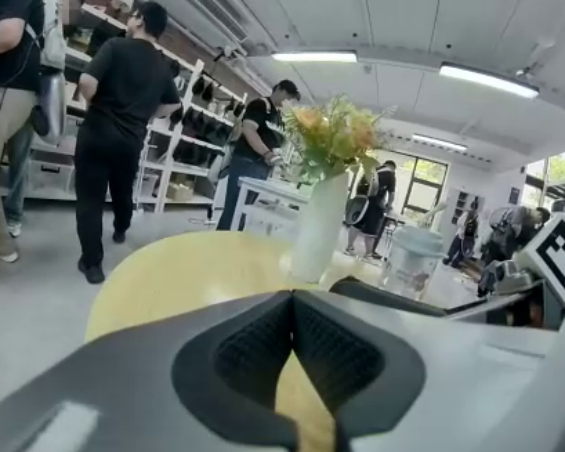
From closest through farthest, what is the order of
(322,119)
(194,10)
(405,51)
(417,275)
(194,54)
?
(322,119) < (417,275) < (194,10) < (405,51) < (194,54)

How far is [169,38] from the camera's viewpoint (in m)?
1.963

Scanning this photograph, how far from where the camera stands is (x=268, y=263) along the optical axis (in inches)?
15.93

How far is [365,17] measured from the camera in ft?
5.201

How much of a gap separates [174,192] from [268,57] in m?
2.884

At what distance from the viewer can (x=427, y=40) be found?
1.579 meters

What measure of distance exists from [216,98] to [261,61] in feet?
5.020

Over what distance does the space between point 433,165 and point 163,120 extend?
20.266ft

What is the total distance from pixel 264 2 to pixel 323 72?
1807mm

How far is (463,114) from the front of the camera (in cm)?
277.0

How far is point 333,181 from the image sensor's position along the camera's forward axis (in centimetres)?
33.4

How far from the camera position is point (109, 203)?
2.186 metres

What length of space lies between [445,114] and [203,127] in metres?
4.492

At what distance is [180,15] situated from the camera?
1805 millimetres

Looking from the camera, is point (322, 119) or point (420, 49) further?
point (420, 49)

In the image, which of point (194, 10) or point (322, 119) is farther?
point (194, 10)

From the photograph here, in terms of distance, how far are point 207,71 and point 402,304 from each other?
390.1 centimetres

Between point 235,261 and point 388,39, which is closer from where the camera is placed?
point 235,261

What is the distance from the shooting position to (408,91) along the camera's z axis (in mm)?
2877

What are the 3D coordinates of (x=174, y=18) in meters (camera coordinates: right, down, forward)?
(-1.578, -2.801, 1.858)

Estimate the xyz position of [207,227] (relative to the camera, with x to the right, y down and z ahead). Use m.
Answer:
(-0.984, 0.033, 2.700)

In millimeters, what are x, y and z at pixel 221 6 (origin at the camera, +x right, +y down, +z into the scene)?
(-819, -2695, 1692)

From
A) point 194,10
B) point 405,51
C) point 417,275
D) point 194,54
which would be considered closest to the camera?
point 417,275
